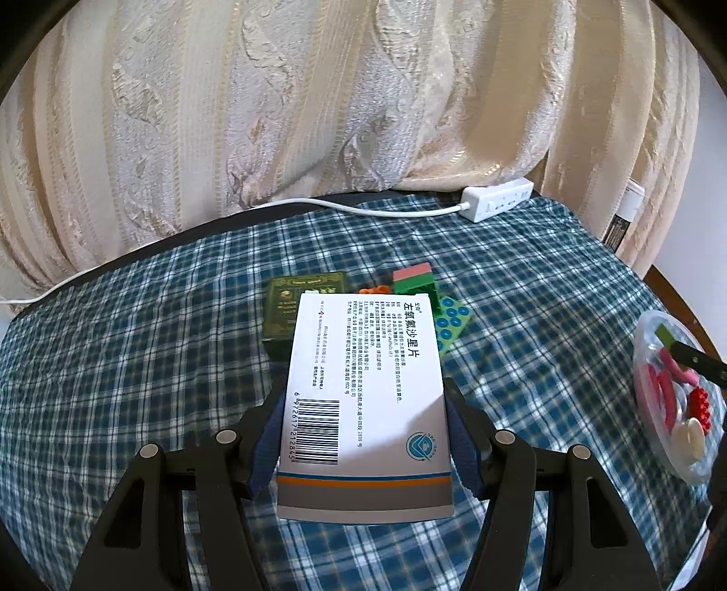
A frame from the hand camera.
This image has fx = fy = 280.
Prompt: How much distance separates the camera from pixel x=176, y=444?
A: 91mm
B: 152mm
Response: B

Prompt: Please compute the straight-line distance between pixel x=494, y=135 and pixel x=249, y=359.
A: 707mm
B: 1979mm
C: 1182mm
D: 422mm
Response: D

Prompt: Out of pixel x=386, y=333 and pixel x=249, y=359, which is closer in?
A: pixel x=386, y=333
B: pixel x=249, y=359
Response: A

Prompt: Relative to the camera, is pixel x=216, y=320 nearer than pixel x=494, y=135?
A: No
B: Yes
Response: B

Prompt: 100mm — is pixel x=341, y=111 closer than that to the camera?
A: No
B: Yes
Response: A

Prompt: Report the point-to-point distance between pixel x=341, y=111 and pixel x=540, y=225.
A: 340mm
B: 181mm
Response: A

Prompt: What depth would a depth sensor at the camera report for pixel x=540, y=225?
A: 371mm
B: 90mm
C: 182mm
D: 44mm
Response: A

